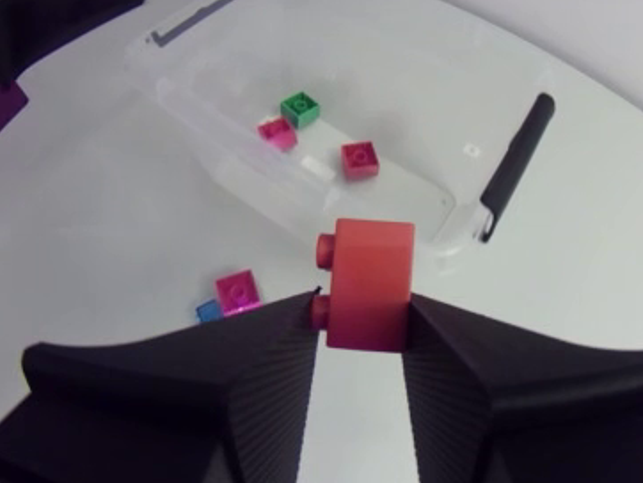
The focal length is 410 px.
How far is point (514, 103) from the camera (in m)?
0.292
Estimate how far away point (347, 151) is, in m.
0.406
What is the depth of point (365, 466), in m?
0.273
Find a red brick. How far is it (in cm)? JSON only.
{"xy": [375, 276], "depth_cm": 10.1}
